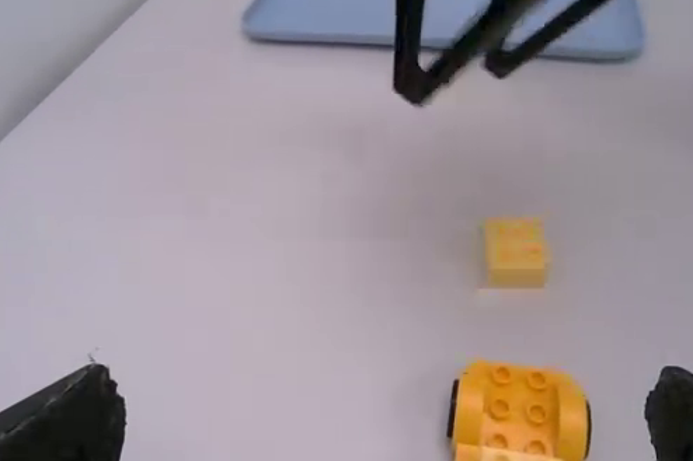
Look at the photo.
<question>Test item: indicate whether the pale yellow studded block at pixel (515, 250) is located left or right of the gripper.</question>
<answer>Right.</answer>
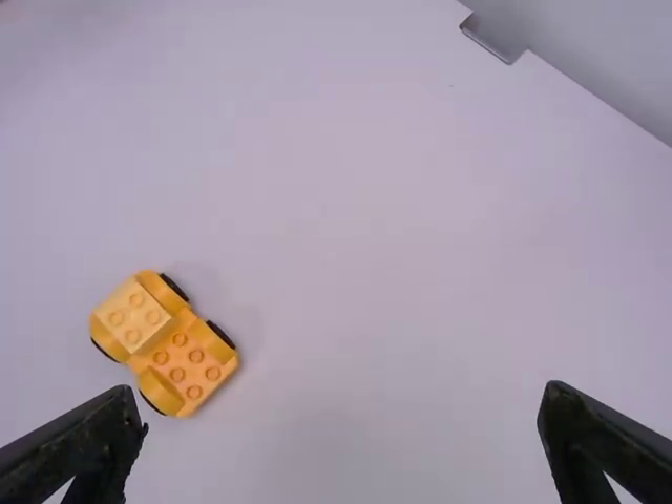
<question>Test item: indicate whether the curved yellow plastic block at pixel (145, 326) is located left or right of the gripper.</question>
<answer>Left.</answer>
